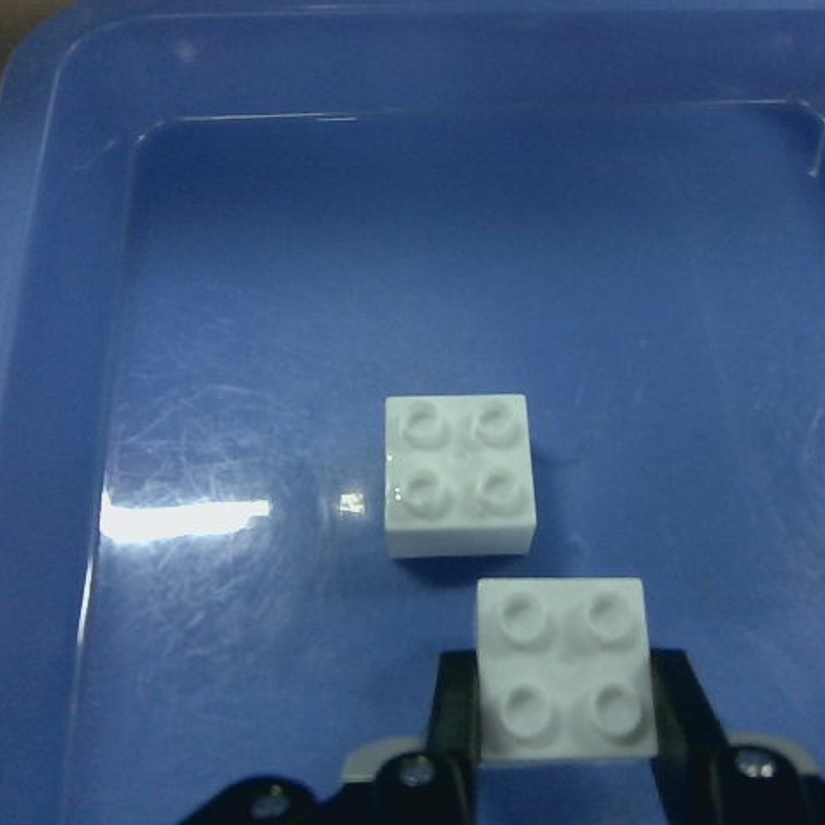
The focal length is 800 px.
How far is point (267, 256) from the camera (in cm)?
22.2
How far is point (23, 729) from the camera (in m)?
0.154
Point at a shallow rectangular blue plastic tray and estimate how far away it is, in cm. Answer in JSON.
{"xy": [743, 236], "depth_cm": 23.7}
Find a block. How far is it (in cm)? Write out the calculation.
Location: (562, 643)
Opposite edges: (562, 580), (569, 758)
Size in the image = √((569 − 562)² + (758 − 580)²) = 178 px
True size ≈ 3.1 cm
Depth = focal length × true size ÷ size in the image = 800 × 3.1 ÷ 178 = 13.9 cm
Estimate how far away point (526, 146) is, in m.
0.248
